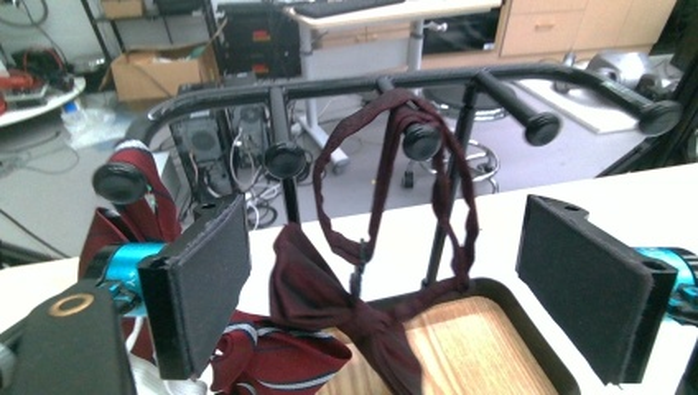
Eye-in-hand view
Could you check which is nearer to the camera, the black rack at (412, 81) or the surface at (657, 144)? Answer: It's the black rack at (412, 81).
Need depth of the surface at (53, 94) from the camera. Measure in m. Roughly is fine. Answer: Estimated at 2.1 metres.
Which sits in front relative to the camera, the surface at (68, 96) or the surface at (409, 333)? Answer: It's the surface at (409, 333).
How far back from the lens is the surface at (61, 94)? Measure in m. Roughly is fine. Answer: Roughly 2.1 metres.
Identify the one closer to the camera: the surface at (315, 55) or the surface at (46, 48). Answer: That would be the surface at (315, 55).
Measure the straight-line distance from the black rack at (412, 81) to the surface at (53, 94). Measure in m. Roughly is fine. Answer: I'd say 2.7 metres.
